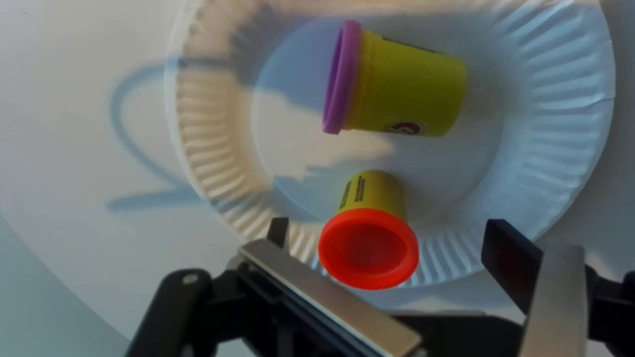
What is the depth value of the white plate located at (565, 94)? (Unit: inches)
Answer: 6.4 inches
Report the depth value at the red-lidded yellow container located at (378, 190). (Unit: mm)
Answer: 192 millimeters
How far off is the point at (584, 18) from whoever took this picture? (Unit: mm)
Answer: 146 millimeters
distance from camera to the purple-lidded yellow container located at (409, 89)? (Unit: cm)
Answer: 14.6 centimeters
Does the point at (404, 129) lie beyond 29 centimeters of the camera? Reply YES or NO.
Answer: NO
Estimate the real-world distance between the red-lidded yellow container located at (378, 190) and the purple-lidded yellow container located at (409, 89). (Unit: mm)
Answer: 62 millimeters
